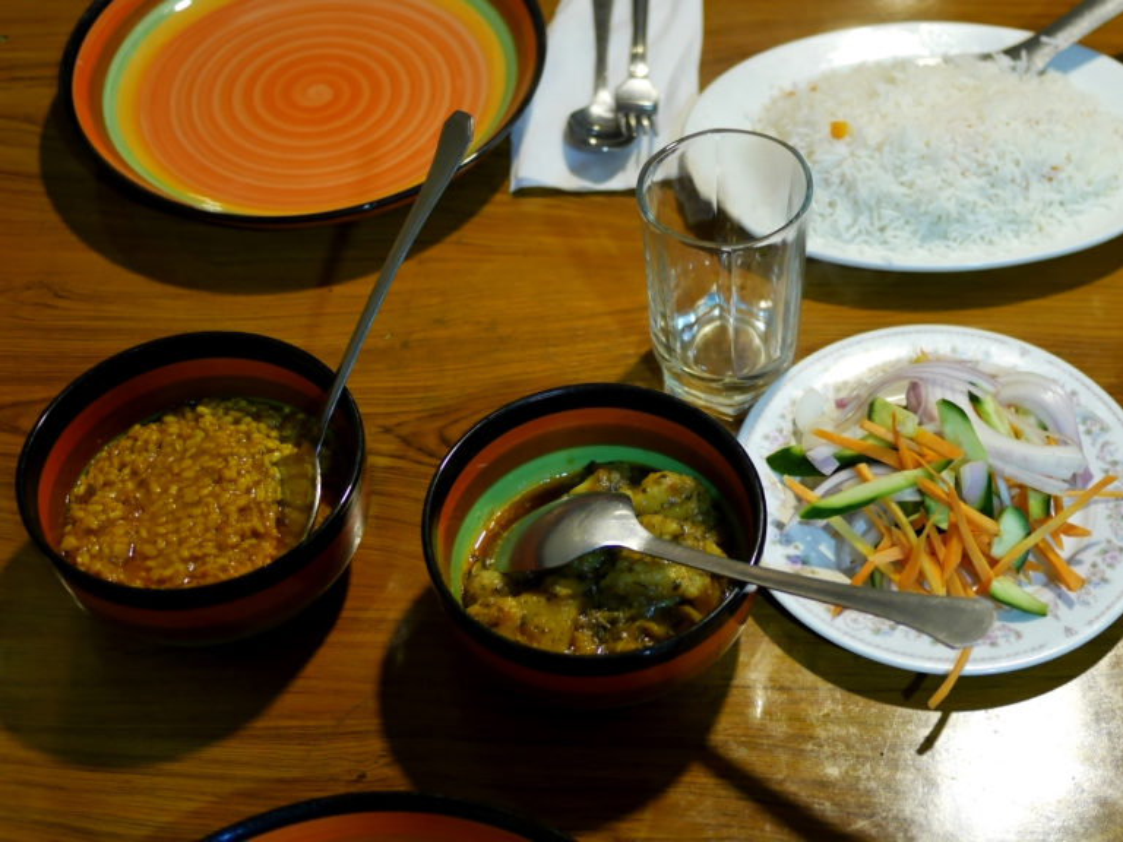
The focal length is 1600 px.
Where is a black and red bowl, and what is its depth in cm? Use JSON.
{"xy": [157, 395], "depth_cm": 64.7}
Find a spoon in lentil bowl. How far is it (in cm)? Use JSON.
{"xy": [420, 211], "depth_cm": 68.5}
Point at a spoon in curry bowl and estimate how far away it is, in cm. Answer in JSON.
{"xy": [629, 534], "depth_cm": 59.9}
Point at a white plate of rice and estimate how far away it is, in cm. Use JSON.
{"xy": [954, 148], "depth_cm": 81.3}
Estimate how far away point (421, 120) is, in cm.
83.2
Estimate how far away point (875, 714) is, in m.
0.63
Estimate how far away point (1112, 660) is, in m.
0.65
